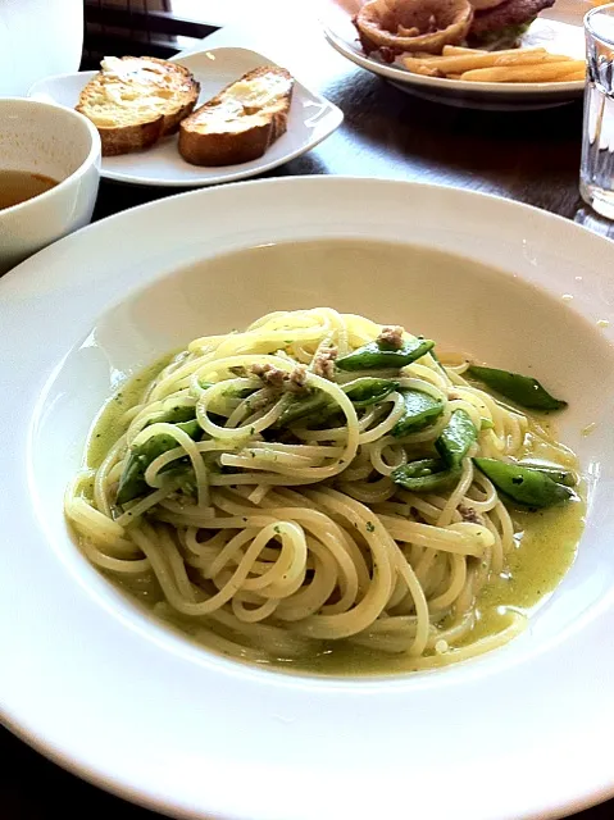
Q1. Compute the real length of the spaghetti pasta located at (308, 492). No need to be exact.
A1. around 178 millimetres

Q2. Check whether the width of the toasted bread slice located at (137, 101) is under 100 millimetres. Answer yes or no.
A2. yes

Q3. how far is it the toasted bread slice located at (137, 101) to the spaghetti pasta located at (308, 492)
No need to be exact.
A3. around 259 millimetres

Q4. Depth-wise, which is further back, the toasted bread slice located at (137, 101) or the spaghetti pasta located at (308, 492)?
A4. the toasted bread slice

